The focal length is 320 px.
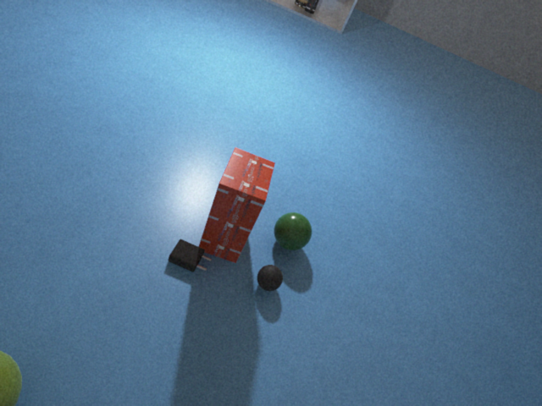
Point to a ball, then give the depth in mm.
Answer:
[292,231], 522 mm

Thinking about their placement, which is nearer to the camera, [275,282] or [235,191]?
[235,191]

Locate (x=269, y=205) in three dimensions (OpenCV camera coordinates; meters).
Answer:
(-0.003, 0.006, 0.630)

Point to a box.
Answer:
(236, 205)

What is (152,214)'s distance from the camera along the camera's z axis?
1.699ft

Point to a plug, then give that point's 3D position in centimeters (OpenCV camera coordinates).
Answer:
(187, 255), at (-12.3, 7.8, 46.7)

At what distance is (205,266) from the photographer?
0.485 m

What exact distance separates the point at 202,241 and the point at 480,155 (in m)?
1.256

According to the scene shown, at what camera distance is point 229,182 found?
412 mm

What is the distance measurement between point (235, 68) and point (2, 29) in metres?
0.589

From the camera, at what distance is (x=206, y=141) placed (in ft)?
2.309

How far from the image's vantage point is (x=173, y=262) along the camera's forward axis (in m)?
0.464

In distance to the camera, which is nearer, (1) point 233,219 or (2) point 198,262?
(1) point 233,219

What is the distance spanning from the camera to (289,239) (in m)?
0.525

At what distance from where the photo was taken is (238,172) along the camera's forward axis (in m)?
0.431

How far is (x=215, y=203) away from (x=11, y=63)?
1.957 ft

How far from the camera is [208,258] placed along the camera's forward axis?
1.588 feet

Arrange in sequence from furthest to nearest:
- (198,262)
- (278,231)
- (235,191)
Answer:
(278,231), (198,262), (235,191)

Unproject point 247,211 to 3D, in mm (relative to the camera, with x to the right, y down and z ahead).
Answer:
(-31, 11, 428)

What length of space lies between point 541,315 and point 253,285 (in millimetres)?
658
